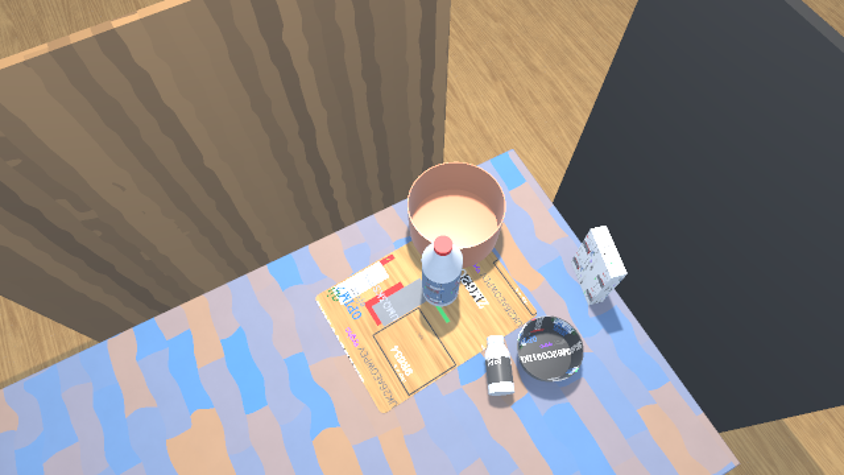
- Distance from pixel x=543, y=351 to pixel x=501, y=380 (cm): 11.2 cm
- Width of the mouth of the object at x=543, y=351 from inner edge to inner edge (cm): 11.1 cm
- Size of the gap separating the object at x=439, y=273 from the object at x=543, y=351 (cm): 13.3 cm
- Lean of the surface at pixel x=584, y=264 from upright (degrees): 0 deg
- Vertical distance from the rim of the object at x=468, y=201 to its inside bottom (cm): 9.8 cm
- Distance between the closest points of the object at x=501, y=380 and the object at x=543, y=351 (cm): 1.4 cm
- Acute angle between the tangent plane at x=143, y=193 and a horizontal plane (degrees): 90 deg
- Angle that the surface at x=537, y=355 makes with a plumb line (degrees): 90 deg
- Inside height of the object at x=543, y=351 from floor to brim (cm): 4.8 cm
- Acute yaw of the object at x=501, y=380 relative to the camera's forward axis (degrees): 2 deg
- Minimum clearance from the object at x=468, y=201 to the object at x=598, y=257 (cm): 14.7 cm
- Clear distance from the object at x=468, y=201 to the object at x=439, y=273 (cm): 0.9 cm
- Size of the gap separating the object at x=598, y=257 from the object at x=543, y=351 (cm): 7.2 cm
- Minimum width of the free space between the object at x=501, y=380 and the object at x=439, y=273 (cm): 9.5 cm
